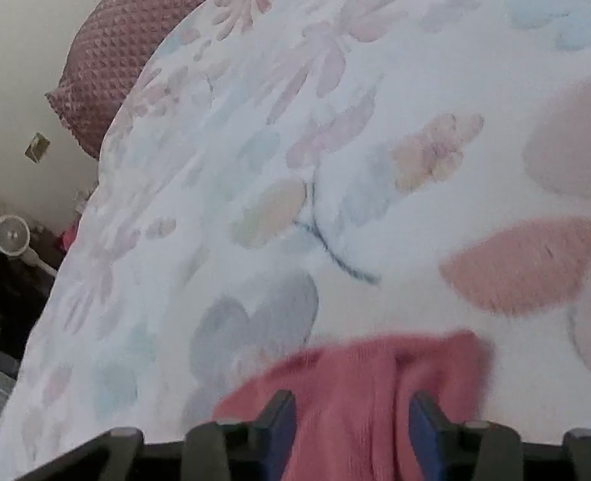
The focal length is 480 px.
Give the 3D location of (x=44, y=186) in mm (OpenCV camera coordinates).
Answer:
(-1440, -330, 2475)

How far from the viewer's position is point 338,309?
0.995 feet

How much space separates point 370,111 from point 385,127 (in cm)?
4.6

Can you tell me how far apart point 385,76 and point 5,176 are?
2.650 metres

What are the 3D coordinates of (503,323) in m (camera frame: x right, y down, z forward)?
(0.096, 0.038, 0.207)

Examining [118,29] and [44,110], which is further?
[44,110]

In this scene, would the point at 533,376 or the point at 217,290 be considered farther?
the point at 217,290

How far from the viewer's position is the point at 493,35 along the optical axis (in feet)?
1.115

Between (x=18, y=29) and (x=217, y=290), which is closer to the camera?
(x=217, y=290)

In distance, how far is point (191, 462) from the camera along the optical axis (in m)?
0.078

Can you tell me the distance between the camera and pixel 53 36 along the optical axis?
1.967m

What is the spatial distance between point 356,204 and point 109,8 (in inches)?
74.00

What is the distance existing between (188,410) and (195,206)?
33.3cm

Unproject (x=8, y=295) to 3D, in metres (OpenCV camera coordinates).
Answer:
(-1.461, 0.238, 2.114)

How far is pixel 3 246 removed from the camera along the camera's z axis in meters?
2.157

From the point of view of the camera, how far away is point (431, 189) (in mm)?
300

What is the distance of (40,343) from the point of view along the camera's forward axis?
40.91 inches

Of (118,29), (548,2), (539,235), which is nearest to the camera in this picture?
(539,235)

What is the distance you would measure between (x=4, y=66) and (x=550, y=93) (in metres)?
2.555

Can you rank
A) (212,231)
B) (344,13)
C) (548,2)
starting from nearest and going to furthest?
(548,2) → (212,231) → (344,13)

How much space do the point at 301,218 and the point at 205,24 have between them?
1.315m

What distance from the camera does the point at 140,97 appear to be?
1.596m

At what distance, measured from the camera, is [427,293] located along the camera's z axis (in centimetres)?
25.5
